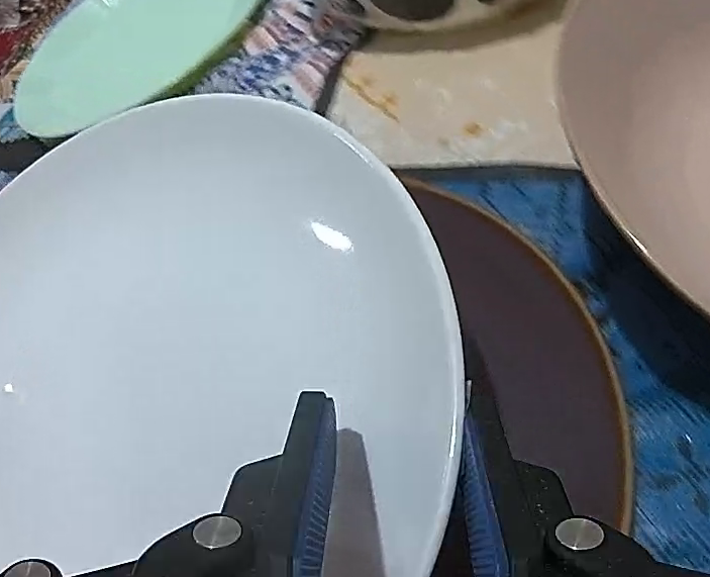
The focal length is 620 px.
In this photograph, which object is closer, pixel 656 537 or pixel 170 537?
pixel 170 537

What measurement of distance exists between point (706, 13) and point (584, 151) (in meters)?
0.09

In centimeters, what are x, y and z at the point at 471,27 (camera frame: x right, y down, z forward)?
(4.7, -10.7, 23.7)

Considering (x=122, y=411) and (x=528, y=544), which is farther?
(x=122, y=411)

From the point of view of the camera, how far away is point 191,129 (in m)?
0.18

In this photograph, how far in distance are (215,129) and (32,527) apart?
0.418ft

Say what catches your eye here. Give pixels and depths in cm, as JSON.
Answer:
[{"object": "dark brown plate", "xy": [537, 353], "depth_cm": 14.3}, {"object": "large white plate", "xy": [174, 282], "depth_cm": 17.5}, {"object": "pale green plate", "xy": [143, 39], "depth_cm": 35.9}]

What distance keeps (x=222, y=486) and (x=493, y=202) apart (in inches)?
4.56

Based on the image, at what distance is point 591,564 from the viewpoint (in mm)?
71

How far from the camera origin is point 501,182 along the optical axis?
0.19 meters

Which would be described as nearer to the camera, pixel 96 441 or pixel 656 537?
pixel 656 537

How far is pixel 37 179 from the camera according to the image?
192mm

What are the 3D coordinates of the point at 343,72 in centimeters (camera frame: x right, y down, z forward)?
(-0.5, -8.7, 24.3)

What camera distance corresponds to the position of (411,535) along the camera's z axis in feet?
0.35

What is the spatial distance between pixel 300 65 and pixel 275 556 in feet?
0.74

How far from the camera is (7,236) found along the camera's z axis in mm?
192

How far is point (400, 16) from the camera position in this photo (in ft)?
0.78

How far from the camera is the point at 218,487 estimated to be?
0.467ft
